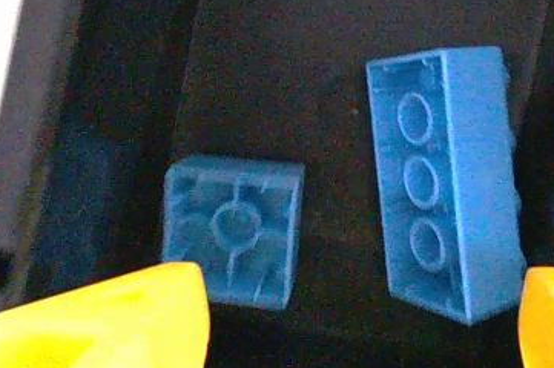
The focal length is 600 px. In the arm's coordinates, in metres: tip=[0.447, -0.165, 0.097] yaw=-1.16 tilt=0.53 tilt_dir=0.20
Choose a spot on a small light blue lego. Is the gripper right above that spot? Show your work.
Small light blue lego: pixel (229, 209)
Spot straight below the gripper: (334, 215)
Gap right in the picture: about -0.027 m
Gap up in the picture: about 0.006 m
Picture right, in the arm's axes = (cos(yaw), sin(yaw)) = (cos(-1.16), sin(-1.16)) = (0.399, -0.917)
Picture up, in the arm's axes = (-sin(yaw), cos(yaw)) = (0.917, 0.399)
Move = gap right * picture right + gap up * picture up = -0.027 * (0.399, -0.917) + 0.006 * (0.917, 0.399) = (-0.005, 0.027) m
Goal = tip + move = (0.447, -0.165) + (-0.005, 0.027) = (0.442, -0.138) m
Length of the move = sqrt((-0.005)^2 + 0.027^2) = 0.027 m
Lined up (within 0.02 m)? 0.027 >= 0.02, so no
